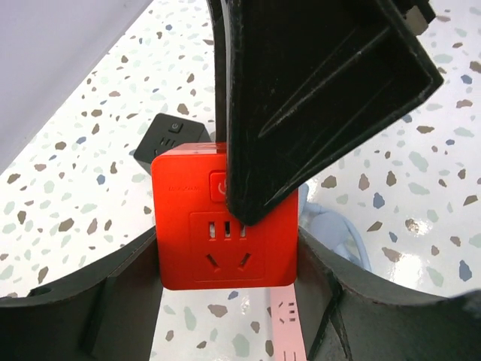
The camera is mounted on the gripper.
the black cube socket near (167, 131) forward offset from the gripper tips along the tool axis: 15.9 cm.
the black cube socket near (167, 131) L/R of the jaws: Left.
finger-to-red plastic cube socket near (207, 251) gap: 2.7 cm.
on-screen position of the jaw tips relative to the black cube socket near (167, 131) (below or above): Below.
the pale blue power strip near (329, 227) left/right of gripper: Right.
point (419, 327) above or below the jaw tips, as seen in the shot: Below.
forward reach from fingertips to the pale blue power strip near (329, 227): 8.4 cm.
